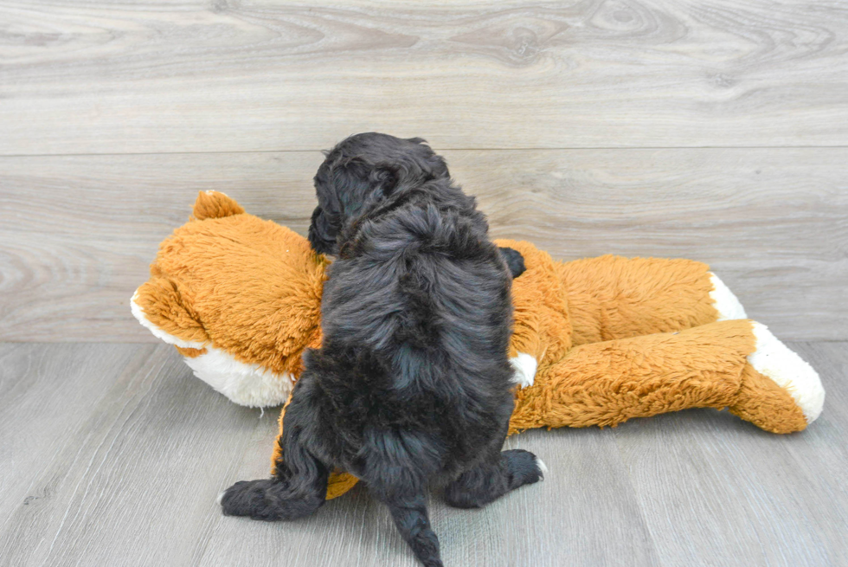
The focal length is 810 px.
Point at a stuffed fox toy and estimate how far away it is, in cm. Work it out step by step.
Position in the image: (552, 347)
Opposite edges: (137, 290), (812, 368)
Span in the image = sqrt((812 - 137)^2 + (368 - 290)^2) = 679 px
True span ≈ 55.0 cm
Distance = focal length * true span / span in the image = 810 * 55.0 / 679 = 65.6 cm
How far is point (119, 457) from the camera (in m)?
0.661
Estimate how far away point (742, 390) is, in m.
0.647
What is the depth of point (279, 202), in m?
0.751
